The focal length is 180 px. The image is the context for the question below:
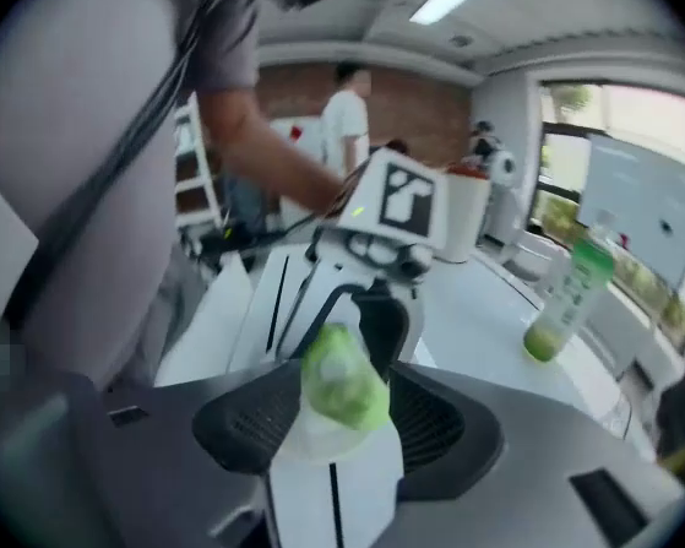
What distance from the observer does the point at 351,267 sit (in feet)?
0.48

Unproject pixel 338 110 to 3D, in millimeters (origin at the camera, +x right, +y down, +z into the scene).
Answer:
(-20, -991, 911)

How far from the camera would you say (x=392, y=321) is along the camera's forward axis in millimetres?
171

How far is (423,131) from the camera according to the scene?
7.674 feet

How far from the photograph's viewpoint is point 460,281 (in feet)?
1.18

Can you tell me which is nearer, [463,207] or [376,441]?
[376,441]

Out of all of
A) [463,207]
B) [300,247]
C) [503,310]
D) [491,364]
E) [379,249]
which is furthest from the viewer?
[300,247]

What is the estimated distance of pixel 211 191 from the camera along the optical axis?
1735 millimetres

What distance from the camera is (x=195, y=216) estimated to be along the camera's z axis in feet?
7.29

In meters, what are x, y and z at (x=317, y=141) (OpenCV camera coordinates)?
(-0.258, -1.416, 1.724)

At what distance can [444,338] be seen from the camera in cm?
24.0

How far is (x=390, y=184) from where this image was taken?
4.72 inches

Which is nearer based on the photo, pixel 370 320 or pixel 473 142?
pixel 370 320

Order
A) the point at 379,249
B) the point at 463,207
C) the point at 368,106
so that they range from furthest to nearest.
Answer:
the point at 368,106, the point at 463,207, the point at 379,249

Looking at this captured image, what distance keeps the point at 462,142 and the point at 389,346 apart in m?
3.89

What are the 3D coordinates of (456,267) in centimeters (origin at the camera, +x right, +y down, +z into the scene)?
(27.5, -1.5, 40.7)

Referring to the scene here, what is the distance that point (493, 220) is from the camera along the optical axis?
2494 millimetres

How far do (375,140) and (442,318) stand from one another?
2.88 meters

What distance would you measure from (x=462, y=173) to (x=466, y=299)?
0.860 feet

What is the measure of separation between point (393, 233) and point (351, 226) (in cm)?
3.2

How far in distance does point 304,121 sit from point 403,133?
1.60 metres

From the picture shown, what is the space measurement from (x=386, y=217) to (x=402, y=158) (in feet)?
0.16

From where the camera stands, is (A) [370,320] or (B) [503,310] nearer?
(A) [370,320]
